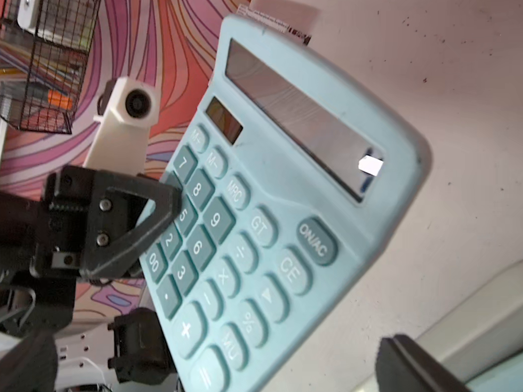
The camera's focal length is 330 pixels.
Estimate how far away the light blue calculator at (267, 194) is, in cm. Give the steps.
Physical size ≈ 14.4 cm
Edge pixels: (173, 359), (340, 70)
Size in pixels = √((340 - 173)² + (359 - 70)²) = 334 px
Distance from the camera = focal length × physical size / size in pixels = 330 × 14.4 / 334 = 14.2 cm
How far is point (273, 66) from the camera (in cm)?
14.4
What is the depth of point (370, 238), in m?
0.105
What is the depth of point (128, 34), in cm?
63.2
